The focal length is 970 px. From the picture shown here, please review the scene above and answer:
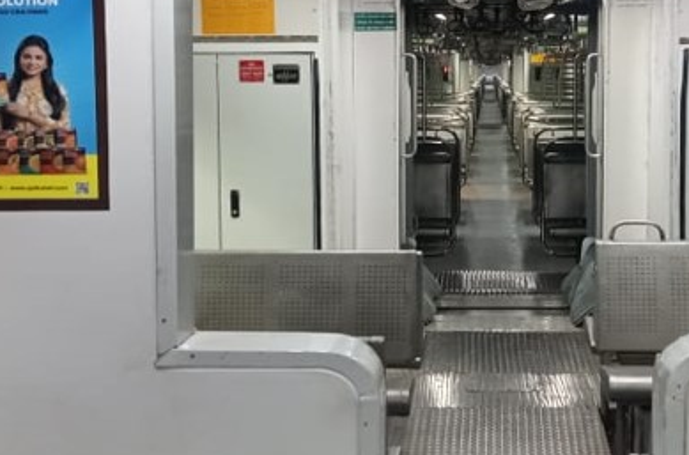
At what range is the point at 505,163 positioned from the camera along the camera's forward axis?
24.4 metres

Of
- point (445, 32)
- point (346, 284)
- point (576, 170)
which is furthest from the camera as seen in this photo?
point (445, 32)

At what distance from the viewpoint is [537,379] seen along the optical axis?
6.59 meters

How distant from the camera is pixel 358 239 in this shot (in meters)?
7.91

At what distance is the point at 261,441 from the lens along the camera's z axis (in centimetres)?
316

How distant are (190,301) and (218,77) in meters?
4.00

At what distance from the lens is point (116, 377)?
3.23 m

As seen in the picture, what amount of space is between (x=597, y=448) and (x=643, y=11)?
3715 millimetres

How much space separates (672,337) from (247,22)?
3702mm

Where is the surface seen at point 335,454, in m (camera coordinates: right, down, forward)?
(-0.02, 0.70, 3.13)

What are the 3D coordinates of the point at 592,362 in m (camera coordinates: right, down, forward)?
(1.78, 0.97, 6.90)

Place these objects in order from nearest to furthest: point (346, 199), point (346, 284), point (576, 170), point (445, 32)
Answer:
point (346, 284)
point (346, 199)
point (576, 170)
point (445, 32)

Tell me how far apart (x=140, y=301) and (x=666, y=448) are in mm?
1707

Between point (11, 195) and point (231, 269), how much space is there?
88.0 inches

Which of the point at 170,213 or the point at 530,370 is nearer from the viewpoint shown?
the point at 170,213

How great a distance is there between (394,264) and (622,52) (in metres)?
3.39

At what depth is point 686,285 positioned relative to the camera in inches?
205

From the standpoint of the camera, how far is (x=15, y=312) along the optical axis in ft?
10.7

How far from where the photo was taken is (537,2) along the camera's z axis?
581 centimetres

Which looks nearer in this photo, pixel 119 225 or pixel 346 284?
pixel 119 225

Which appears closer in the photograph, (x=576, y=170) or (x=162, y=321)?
(x=162, y=321)

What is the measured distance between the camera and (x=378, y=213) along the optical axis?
7.94 meters

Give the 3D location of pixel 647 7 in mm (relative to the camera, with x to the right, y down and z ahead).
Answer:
(2434, -1767, 7472)
